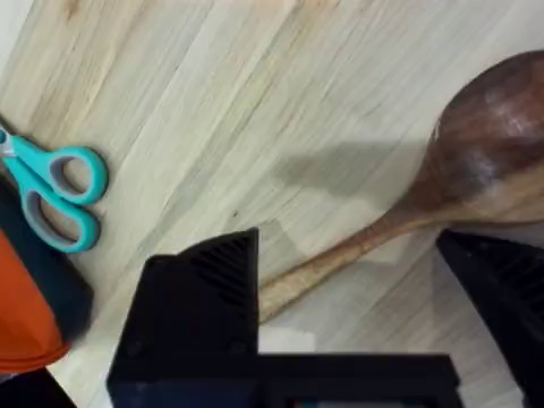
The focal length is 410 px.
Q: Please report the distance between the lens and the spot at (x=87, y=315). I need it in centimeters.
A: 30.7 centimeters.
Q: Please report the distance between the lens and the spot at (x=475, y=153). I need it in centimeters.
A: 19.2 centimeters.
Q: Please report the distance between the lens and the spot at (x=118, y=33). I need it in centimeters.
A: 27.7 centimeters.
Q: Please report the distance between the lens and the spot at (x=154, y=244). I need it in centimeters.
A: 27.9 centimeters.
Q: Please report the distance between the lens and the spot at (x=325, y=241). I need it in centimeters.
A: 23.3 centimeters.
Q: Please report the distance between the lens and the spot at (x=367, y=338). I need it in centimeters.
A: 22.8 centimeters.
